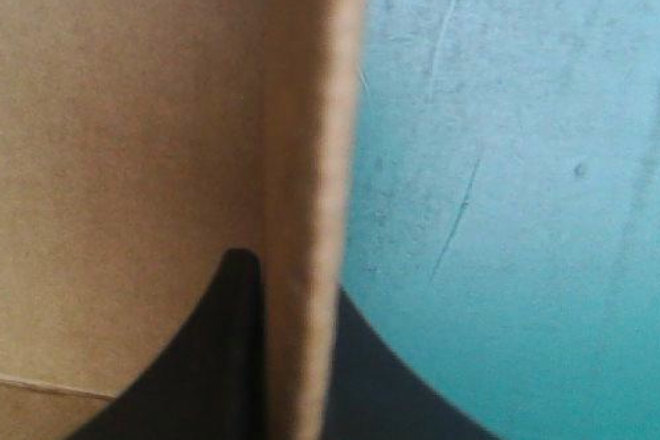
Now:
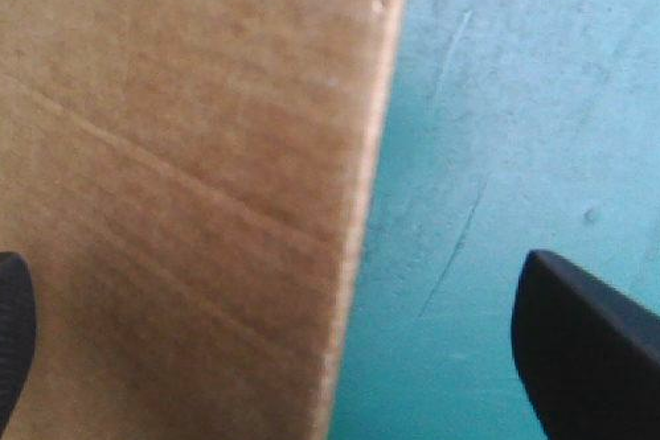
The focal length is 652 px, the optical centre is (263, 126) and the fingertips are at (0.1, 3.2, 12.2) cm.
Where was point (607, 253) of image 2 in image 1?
[598, 203]
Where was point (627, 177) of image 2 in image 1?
[609, 133]
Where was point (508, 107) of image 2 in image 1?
[497, 77]
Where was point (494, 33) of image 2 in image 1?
[479, 13]
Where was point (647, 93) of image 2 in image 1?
[618, 56]
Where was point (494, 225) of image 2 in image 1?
[494, 184]
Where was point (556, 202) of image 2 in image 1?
[547, 160]
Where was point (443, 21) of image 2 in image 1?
[434, 5]
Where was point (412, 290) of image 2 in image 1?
[424, 249]
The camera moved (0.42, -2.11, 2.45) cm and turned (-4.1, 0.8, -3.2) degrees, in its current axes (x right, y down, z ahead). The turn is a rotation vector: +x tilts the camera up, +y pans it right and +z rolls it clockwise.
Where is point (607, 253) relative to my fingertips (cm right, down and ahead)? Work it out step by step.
In image 1: (598, 203)
Lens distortion: small
Corrected for the turn = (598, 203) rotated by (4.1, -0.8, 3.2) degrees = (581, 174)
Disparity in y = 174 − 253 = -79 px
Pixels from centre = 174 − 126 = 48 px
Depth = (focal length × move down − pixels from centre × move ahead) / disparity = (652 × (-2.11) − 48 × 2.45) / (-79) = (-1375.72 − 117.6) / (-79) = -1493.32 / (-79) = 18.9 cm
Right of the camera = (x − centre x) × depth / focal length = (607 − 263) × 18.9 / 652 = 10.0 cm
Down from the camera = (y − centre y) × depth / focal length = (253 − 126) × 18.9 / 652 = 3.7 cm
Offset = (right, down, depth) − fingertips = (10.0, 3.7, 18.9) − (0.1, 3.2, 12.2) = (9.9, 0.5, 6.7) cm
If I closed now, would that point be between the fingertips? no
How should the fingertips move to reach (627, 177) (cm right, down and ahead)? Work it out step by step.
In image 1: (609, 133)
Lens distortion: small
Corrected for the turn = (609, 133) rotated by (4.1, -0.8, 3.2) degrees = (598, 105)
Disparity in y = 105 − 177 = -72 px
Pixels from centre = 105 − 126 = -21 px
Depth = (focal length × move down − pixels from centre × move ahead) / disparity = (652 × (-2.11) − (-21) × 2.45) / (-72) = (-1375.72 − (-51.45)) / (-72) = -1324.27 / (-72) = 18.4 cm
Right of the camera = (x − centre x) × depth / focal length = (627 − 263) × 18.4 / 652 = 10.3 cm
Down from the camera = (y − centre y) × depth / focal length = (177 − 126) × 18.4 / 652 = 1.4 cm
Offset = (right, down, depth) − fingertips = (10.3, 1.4, 18.4) − (0.1, 3.2, 12.2) = (10.2, -1.8, 6.2) cm
If I closed now, would that point be between the fingertips? no
